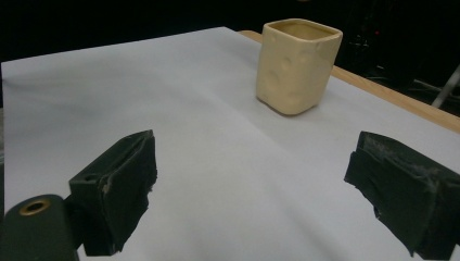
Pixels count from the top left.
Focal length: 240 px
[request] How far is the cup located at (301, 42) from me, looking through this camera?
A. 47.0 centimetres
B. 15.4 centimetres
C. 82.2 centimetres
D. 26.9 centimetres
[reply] D. 26.9 centimetres
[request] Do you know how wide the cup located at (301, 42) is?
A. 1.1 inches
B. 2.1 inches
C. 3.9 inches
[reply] C. 3.9 inches
